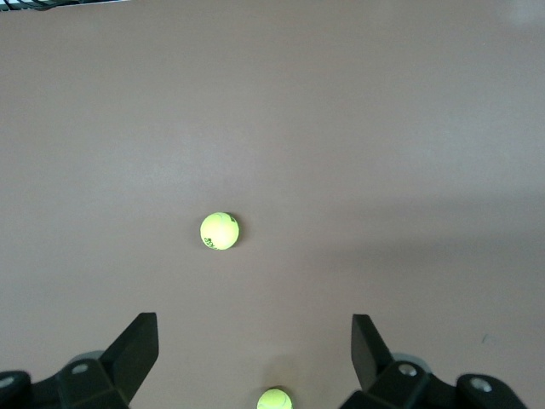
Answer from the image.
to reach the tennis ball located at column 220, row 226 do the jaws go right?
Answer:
no
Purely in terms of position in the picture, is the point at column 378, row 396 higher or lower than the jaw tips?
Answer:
lower
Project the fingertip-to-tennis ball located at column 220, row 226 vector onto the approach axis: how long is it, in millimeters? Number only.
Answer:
415
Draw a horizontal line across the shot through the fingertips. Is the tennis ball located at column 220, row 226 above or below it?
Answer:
above
